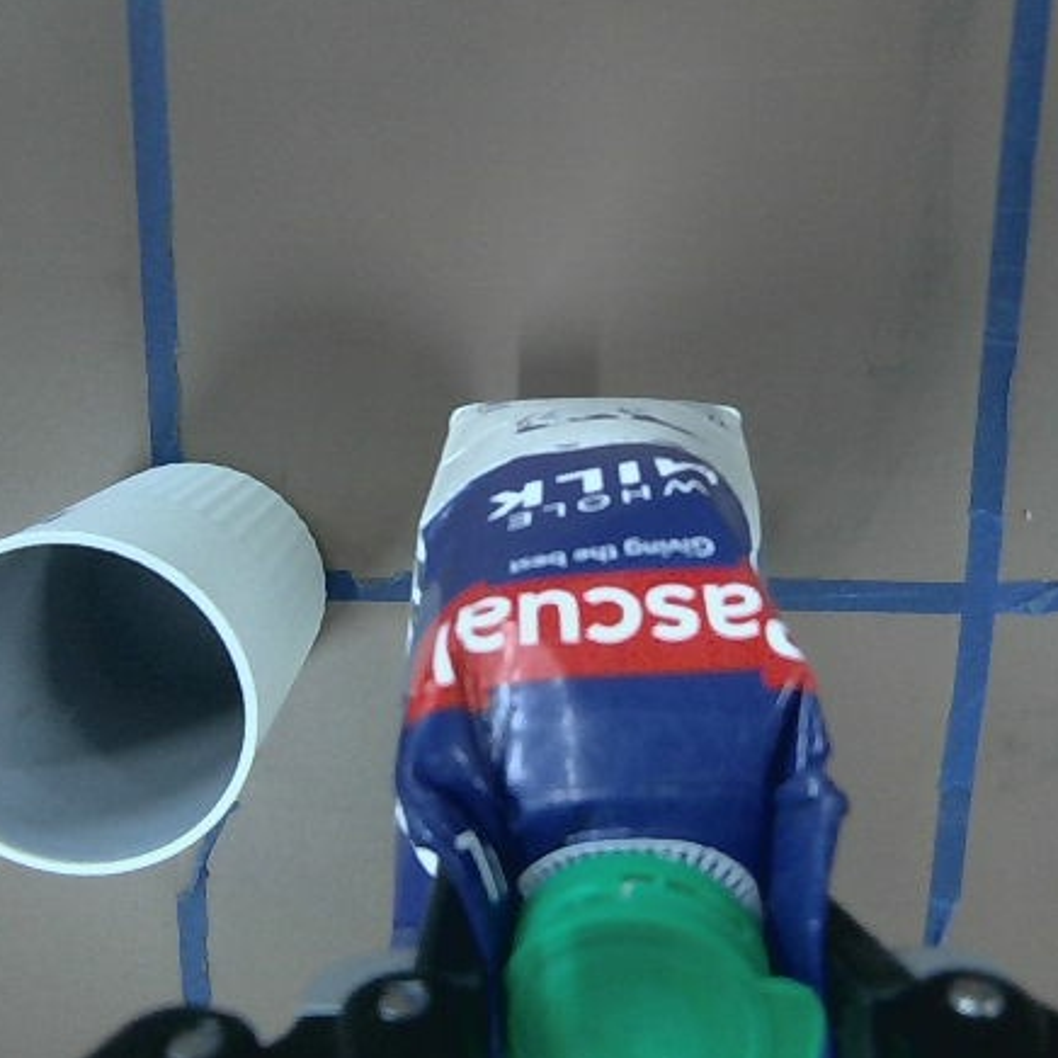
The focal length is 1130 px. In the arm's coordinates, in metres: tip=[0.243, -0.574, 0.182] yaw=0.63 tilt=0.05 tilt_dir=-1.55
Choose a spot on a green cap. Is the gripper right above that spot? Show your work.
Green cap: pixel (636, 974)
Spot straight below the gripper: (614, 896)
Gap right in the image ≈ 0.001 m
Gap up in the image ≈ 0.009 m (measured parallel to the ground, though from here the point appears below the landing spot)
Image right, in the arm's axes = (cos(yaw), sin(yaw)) = (cos(0.63), sin(0.63)) = (0.808, 0.589)
Image up, in the arm's axes = (-sin(yaw), cos(yaw)) = (-0.589, 0.808)
Move = gap right × image right + gap up × image up = 0.001 × (0.808, 0.589) + 0.009 × (-0.589, 0.808) = (-0.004, 0.008) m
New position = tip + move = (0.243, -0.574) + (-0.004, 0.008) = (0.239, -0.566) m
Length of the move = √((-0.004)² + 0.008²) = 0.009 m
Lined up (within 0.02 m)? 0.009 < 0.02, so yes
